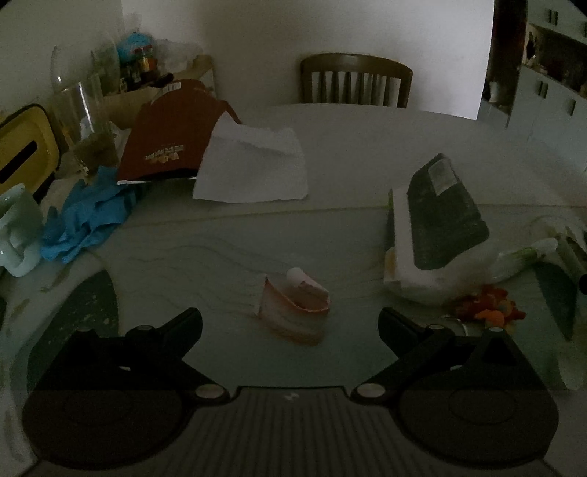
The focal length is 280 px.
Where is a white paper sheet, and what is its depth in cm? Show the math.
Position in the image: (247, 164)
Edges: (204, 154), (307, 179)
Size in the image = sqrt((307 - 204)^2 + (179 - 154)^2) = 106 px
Actual size ≈ 11.0 cm
Distance from the camera = focal length * actual size / size in the image = 280 * 11.0 / 106 = 29.1 cm
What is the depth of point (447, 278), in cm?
14.7
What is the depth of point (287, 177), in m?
0.276
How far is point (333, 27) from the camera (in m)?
0.813
